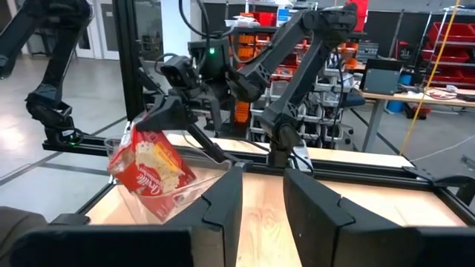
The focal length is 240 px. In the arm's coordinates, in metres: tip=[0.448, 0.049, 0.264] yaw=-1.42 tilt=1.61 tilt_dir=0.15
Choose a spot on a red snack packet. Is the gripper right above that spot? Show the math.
Red snack packet: pixel (147, 165)
Spot straight below the gripper: below the picture
Error right in the picture: about -0.142 m
Error up in the picture: about 0.224 m
Picture right, in the arm's axes = (cos(yaw), sin(yaw)) = (cos(-1.42), sin(-1.42)) = (0.150, -0.989)
Picture up, in the arm's axes = (-sin(yaw), cos(yaw)) = (0.989, 0.150)
Move = error right * picture right + error up * picture up = -0.142 * (0.150, -0.989) + 0.224 * (0.989, 0.150) = (0.200, 0.174) m
Goal = tip + move = (0.448, 0.049) + (0.200, 0.174) = (0.648, 0.223) m
Distance to move = sqrt(0.200^2 + 0.174^2) = 0.265 m
Lined up (within 0.02 m)? 0.265 >= 0.02, so no
